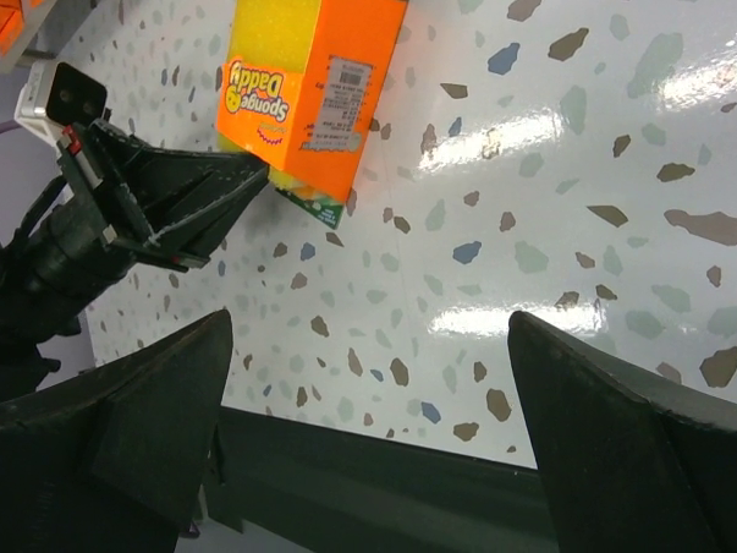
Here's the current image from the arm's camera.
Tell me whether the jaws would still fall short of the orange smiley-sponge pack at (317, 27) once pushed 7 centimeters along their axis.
Yep
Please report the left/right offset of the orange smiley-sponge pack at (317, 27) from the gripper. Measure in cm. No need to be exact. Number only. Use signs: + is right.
-3
